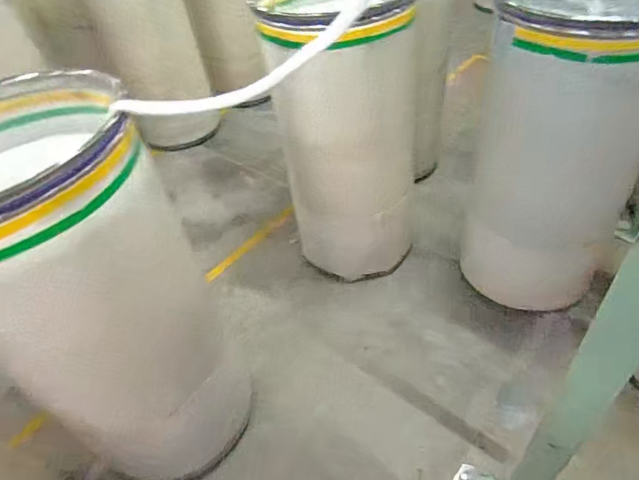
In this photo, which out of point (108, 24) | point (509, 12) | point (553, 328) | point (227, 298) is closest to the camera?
point (509, 12)

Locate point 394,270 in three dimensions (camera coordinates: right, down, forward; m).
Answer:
(0.321, 0.128, 1.877)

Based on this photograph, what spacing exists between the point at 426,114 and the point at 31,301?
5.667 ft

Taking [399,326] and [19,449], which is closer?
[19,449]

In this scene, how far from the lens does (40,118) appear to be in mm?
1080

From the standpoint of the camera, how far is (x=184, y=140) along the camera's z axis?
274.7 centimetres

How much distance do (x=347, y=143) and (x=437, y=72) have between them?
0.67m

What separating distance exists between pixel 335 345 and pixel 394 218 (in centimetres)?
54.8

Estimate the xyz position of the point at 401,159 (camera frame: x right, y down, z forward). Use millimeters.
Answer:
(308, -300, 1629)

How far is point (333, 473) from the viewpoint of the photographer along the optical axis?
1.40m

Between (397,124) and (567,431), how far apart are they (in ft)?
3.61

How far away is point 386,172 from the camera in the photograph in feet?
5.27

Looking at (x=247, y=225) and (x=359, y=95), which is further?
(x=247, y=225)

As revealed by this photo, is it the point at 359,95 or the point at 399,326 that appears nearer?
the point at 359,95

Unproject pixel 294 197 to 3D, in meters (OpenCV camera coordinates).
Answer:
(-0.102, -0.178, 1.837)

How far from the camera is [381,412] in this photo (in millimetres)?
1440

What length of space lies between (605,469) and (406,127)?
48.25 inches

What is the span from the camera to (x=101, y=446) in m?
1.35

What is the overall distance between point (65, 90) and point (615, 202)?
156.4cm

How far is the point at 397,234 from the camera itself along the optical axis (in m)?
1.85

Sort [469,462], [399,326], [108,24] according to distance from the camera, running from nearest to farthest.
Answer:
[469,462] < [399,326] < [108,24]

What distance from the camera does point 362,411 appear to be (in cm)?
146.6

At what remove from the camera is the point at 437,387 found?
155.4 centimetres
